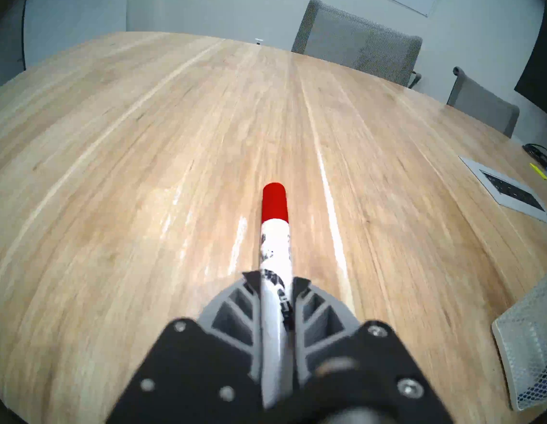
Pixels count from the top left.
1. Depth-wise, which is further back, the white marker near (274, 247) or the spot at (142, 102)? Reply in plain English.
The spot at (142, 102) is further away.
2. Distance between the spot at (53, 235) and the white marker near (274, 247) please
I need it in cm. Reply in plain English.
Roughly 12.7 centimetres in a straight line.
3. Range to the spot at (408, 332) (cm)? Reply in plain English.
The spot at (408, 332) sits about 12.1 centimetres away.
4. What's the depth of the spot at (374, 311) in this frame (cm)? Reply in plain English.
That's 12.7 centimetres.
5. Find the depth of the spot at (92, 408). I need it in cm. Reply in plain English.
Estimated at 6.8 centimetres.
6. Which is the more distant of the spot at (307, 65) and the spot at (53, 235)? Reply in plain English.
Looks like the spot at (307, 65).
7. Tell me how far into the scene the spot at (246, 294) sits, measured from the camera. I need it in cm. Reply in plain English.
Depth: 9.6 centimetres.
